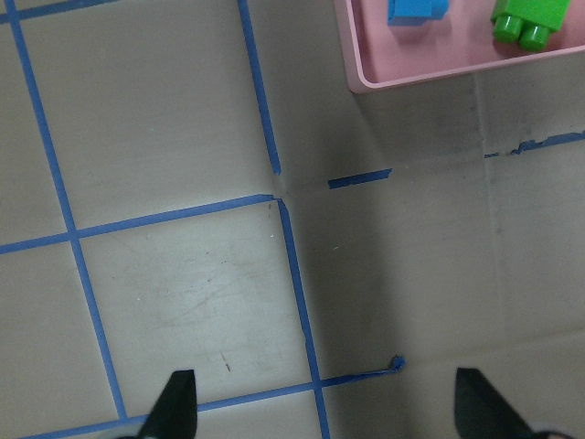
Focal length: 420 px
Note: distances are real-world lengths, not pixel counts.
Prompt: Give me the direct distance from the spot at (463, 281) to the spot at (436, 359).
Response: roughly 10.4 centimetres

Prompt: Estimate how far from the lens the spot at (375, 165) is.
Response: About 48.4 centimetres from the camera.

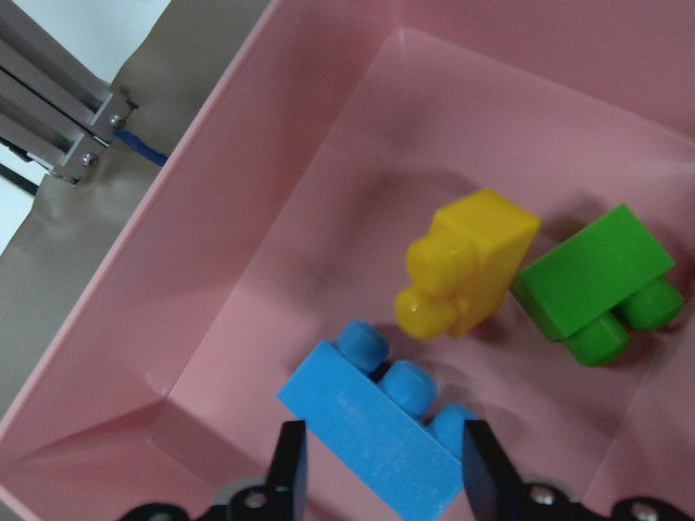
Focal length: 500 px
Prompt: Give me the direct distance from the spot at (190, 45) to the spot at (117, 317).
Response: roughly 21.6 centimetres

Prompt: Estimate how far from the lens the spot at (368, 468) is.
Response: About 23.7 centimetres from the camera.

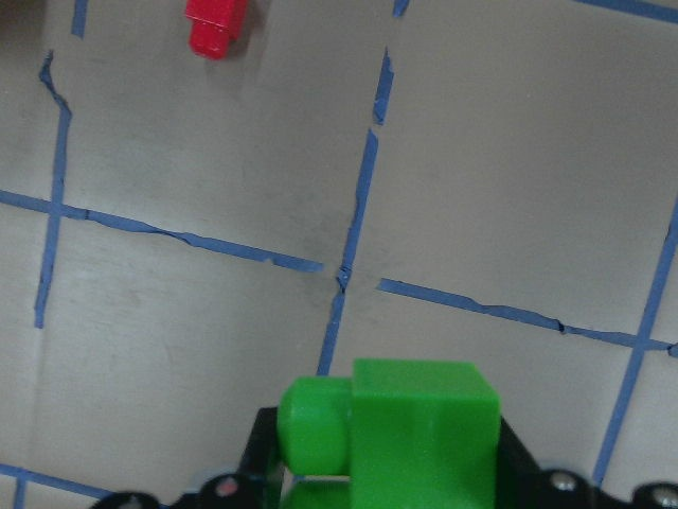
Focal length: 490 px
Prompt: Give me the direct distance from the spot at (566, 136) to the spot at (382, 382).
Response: roughly 30.8 centimetres

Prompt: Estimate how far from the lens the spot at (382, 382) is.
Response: About 13.4 centimetres from the camera.

